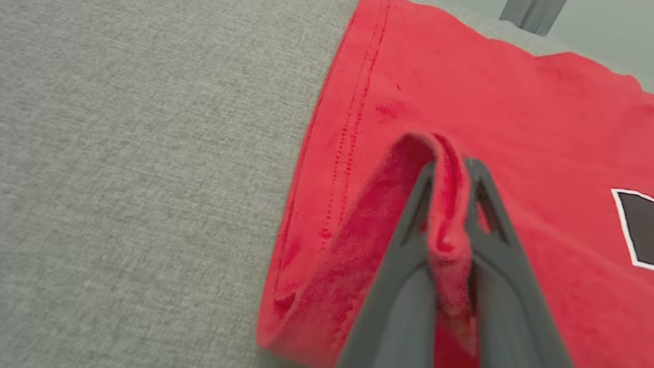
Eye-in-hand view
(1) What's the depth to point x=404, y=81?
Solution: Maybe 22.4cm.
(2) How far is point x=641, y=222 from where the picture was taken?
Solution: 18.8cm or so.
(3) camera to point x=60, y=162 distance pls
Solution: I'd estimate 17.0cm.
(4) Could you estimate how far point x=56, y=157 is from the camera?
Solution: Around 17.2cm.
(5) Which is closer to the camera if you compare point x=432, y=144 and point x=32, y=316?
Solution: Point x=432, y=144 is the nearer one.
(6) If I'm looking through this camera, how far away is point x=402, y=320?
Solution: Point x=402, y=320 sits about 6.9cm away.
